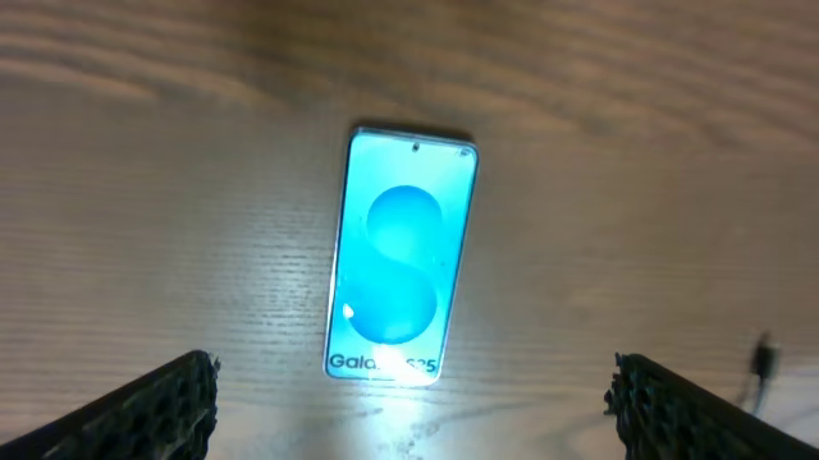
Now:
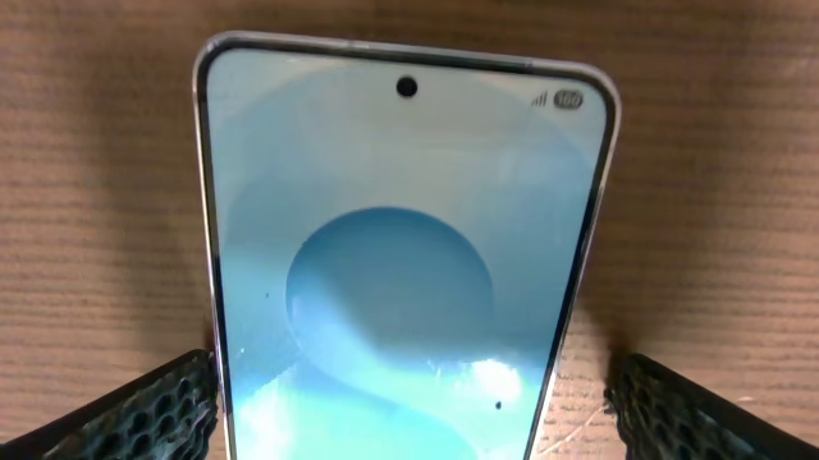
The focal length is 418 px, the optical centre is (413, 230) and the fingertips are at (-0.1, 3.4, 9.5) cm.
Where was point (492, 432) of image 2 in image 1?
[439, 275]
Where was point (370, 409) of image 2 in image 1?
[393, 266]
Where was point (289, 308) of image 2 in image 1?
[367, 223]
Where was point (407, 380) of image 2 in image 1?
[407, 253]
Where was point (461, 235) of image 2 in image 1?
[431, 195]
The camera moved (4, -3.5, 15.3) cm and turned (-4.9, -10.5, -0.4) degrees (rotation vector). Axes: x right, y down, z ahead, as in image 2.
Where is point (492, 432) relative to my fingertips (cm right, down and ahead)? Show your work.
Match in image 1: (439, 275)
Lens distortion: small
Without the rotation = (439, 275) rotated by (4.9, 10.5, 0.4) degrees = (517, 240)
Parallax in y = 240 − 432 = -192 px
Pixels from centre = 240 − 230 = 10 px
Depth = (focal length × move down − pixels from centre × move ahead) ÷ parallax = (418 × (-3.5) − 10 × 15.3) ÷ (-192) = (-1463 − 153) ÷ (-192) = -1616 ÷ (-192) = 8.4 cm
Right of the camera = (x − centre x) × depth ÷ focal length = (492 − 413) × 8.4 ÷ 418 = 1.6 cm
Down from the camera = (y − centre y) × depth ÷ focal length = (432 − 230) × 8.4 ÷ 418 = 4.1 cm
Offset = (right, down, depth) − fingertips = (1.6, 4.1, 8.4) − (-0.1, 3.4, 9.5) = (1.7, 0.7, -1.1) cm
Between the fingers? yes
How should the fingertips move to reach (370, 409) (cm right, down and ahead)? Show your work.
Match in image 1: (393, 266)
Lens distortion: small
Without the rotation = (393, 266) rotated by (4.9, 10.5, 0.4) degrees = (470, 230)
Parallax in y = 230 − 409 = -179 px
Pixels from centre = 230 − 230 = 0 px
Depth = (focal length × move down − pixels from centre × move ahead) ÷ parallax = (418 × (-3.5) − 0 × 15.3) ÷ (-179) = (-1463 − 0) ÷ (-179) = -1463 ÷ (-179) = 8.2 cm
Right of the camera = (x − centre x) × depth ÷ focal length = (370 − 413) × 8.2 ÷ 418 = -0.8 cm
Down from the camera = (y − centre y) × depth ÷ focal length = (409 − 230) × 8.2 ÷ 418 = 3.5 cm
Offset = (right, down, depth) − fingertips = (-0.8, 3.5, 8.2) − (-0.1, 3.4, 9.5) = (-0.7, 0.1, -1.3) cm
Between the fingers? yes
